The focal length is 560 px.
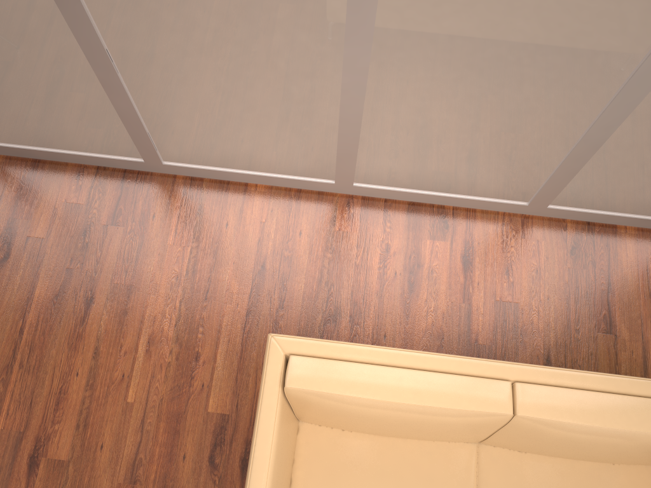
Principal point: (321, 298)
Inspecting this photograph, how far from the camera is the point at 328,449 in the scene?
2301 mm

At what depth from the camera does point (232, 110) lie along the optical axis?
2.46 meters

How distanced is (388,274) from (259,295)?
688mm

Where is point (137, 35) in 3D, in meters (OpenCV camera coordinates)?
(-0.68, -0.98, 2.08)

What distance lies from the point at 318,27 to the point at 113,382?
1889mm

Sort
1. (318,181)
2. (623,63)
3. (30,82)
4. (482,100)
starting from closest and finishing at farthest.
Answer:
(623,63) < (482,100) < (30,82) < (318,181)

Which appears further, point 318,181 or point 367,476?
point 318,181

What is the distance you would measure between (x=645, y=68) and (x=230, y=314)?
204cm

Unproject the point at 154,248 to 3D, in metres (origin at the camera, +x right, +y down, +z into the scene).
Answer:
(-0.88, -0.26, 2.98)

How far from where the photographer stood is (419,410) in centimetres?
195

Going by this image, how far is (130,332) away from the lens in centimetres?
285

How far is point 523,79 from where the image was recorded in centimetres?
206

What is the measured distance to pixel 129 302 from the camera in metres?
2.89

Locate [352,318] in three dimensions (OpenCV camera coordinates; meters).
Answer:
(0.16, 0.10, 2.88)

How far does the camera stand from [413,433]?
2154 mm

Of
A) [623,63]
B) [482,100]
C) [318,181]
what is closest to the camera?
[623,63]

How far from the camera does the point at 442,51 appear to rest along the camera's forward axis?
6.47ft

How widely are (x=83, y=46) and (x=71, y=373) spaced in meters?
1.52

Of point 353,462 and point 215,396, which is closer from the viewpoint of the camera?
point 353,462

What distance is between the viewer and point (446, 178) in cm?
279

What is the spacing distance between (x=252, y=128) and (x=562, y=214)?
1.68m

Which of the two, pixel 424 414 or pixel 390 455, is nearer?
pixel 424 414

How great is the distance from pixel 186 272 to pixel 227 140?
2.36ft
